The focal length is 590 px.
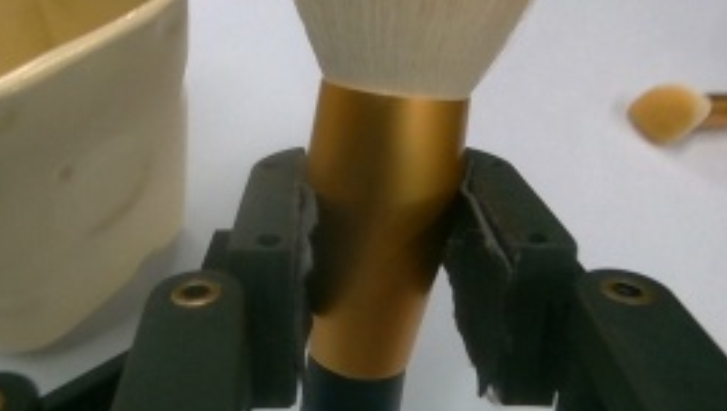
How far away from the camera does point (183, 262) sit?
8.54 inches

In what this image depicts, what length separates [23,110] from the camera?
113mm

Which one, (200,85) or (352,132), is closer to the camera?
(352,132)

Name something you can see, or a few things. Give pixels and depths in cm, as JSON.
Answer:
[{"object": "large brush", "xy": [398, 91], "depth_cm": 7.7}]

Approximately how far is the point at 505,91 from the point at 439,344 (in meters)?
0.159

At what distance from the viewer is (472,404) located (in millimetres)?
211

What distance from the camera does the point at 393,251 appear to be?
0.086 m

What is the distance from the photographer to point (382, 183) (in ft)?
0.264

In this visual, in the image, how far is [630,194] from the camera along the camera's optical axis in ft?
0.968

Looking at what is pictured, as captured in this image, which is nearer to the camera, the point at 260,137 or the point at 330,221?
the point at 330,221

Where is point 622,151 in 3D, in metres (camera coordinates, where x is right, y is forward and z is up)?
(0.133, 0.314, 0.029)

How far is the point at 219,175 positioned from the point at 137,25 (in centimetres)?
12.0

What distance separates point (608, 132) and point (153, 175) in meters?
0.245

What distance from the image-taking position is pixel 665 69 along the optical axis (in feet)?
1.221

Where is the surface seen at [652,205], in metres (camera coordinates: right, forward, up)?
(0.138, 0.294, 0.001)

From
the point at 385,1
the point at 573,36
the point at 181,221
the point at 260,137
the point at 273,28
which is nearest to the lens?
the point at 385,1

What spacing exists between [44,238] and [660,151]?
0.297 meters

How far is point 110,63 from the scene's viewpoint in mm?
127
